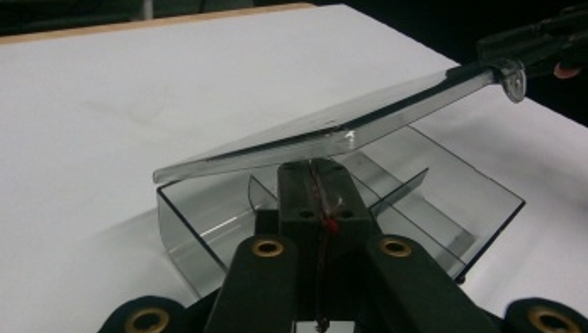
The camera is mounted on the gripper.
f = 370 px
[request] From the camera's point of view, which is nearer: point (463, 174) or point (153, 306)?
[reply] point (153, 306)
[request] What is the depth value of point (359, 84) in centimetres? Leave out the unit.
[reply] 40.9
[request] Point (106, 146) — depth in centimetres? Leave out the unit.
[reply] 24.9
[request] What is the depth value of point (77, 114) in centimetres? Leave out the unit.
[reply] 26.8
